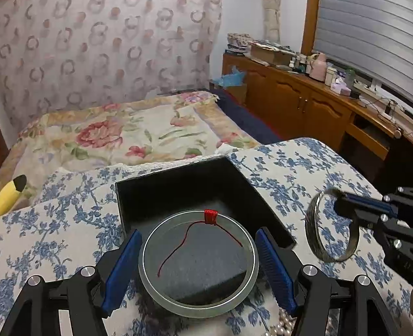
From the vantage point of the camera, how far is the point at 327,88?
121.3 centimetres

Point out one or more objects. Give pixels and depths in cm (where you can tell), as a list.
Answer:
- open black box [167, 186]: 21.3 cm
- wooden cabinet [314, 101]: 123.3 cm
- blue-flowered cloth [297, 166]: 33.0 cm
- silver bangle [314, 228]
- pale green jade bangle [146, 274]

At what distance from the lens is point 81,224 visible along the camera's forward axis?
0.670 ft

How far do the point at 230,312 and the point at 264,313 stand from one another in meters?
0.033

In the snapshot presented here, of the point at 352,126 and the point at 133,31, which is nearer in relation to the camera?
the point at 352,126

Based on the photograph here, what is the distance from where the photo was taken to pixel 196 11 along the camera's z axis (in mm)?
1535

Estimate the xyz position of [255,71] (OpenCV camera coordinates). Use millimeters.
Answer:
(453, -892, 1671)

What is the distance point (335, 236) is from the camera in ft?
0.716

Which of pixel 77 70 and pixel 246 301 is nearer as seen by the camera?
pixel 246 301

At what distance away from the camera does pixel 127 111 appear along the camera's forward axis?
3.639 ft

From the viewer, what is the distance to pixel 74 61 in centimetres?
133.9

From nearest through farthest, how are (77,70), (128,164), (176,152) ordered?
(128,164) → (176,152) → (77,70)

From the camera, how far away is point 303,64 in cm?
150.6

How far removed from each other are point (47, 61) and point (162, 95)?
4.156 ft

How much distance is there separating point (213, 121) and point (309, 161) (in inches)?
30.39

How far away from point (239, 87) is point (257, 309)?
6.081 feet

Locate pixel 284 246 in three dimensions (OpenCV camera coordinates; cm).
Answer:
(7.1, 7.0, 16.0)

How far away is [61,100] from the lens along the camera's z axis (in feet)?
4.825
